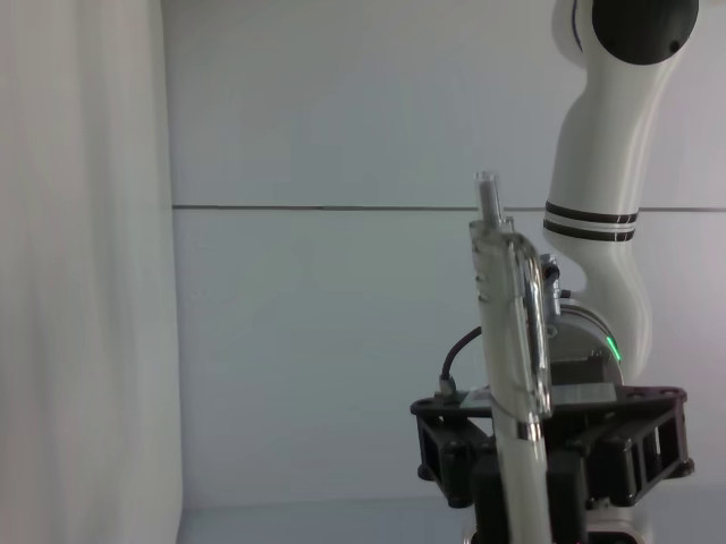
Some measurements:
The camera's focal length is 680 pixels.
Given the spot at (632, 98) and the spot at (334, 467), return the one farther from the camera. Reply in plain English.
=> My answer is the spot at (334, 467).
Range to the spot at (560, 410), in millimetres? Reply in plain English.
=> The depth is 326 mm.
As seen in the photo, which lies farther from the camera: the spot at (64, 371) or the spot at (693, 382)? Reply in plain English.
=> My answer is the spot at (693, 382).
Give me the depth of the spot at (360, 479). (in millimetres) Reply in plain English.
=> Maybe 897 mm.
